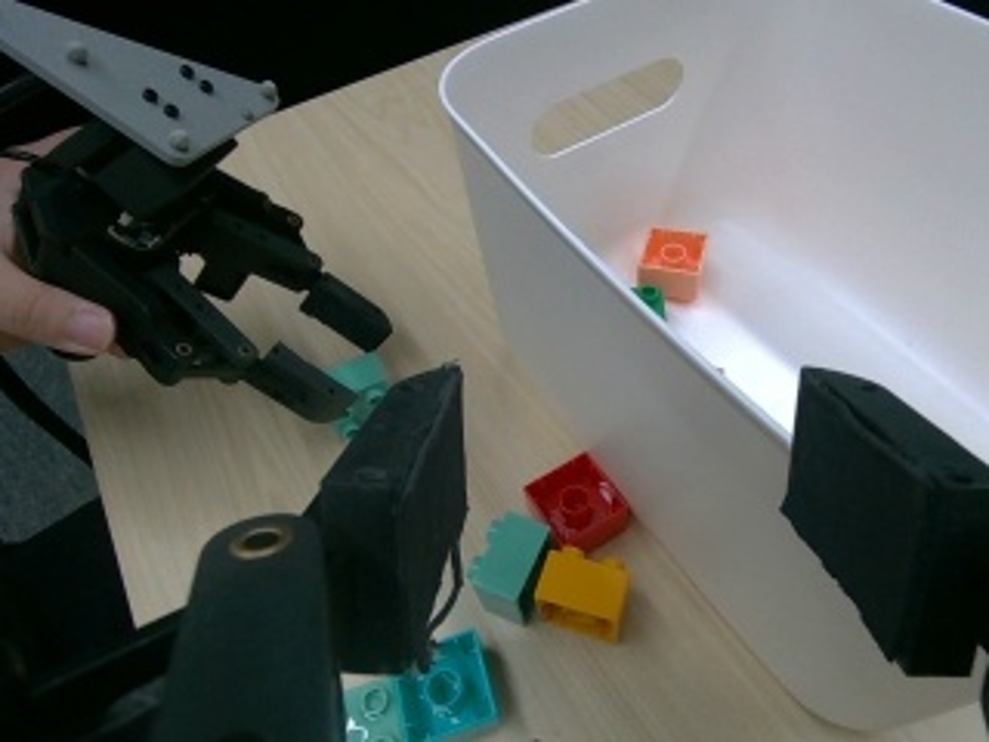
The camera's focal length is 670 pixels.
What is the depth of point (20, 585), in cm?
35.5
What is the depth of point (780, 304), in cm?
35.1
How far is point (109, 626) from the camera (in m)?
0.348
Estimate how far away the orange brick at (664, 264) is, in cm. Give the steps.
Real span ≈ 3.1 cm
Edge pixels: (642, 261), (700, 269)
Span in the image = √((700 - 642)² + (269 - 261)²) = 59 px
Distance from the camera = focal length · real span / span in the image = 670 · 3.1 / 59 = 35.2 cm
